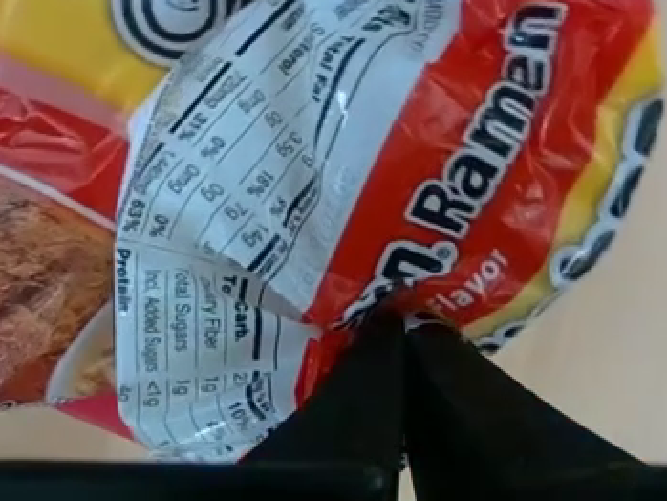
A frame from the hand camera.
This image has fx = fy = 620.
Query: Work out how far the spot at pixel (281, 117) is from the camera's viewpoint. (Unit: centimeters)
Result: 9.3
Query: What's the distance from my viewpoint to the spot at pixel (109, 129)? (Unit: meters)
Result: 0.100
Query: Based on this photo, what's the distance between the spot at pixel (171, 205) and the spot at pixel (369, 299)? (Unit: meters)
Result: 0.034
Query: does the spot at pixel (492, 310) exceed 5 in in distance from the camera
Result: no
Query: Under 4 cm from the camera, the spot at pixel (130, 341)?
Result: no
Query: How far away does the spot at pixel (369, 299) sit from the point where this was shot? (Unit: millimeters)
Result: 98
